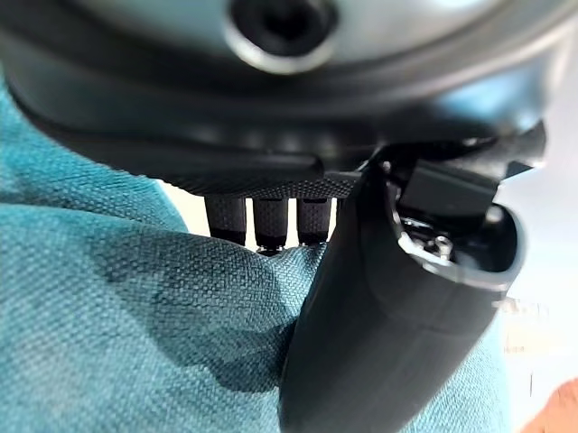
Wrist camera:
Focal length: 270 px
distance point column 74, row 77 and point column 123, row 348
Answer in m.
roughly 0.08 m
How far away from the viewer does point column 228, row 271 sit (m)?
roughly 0.10 m
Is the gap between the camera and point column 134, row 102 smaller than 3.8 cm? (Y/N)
N
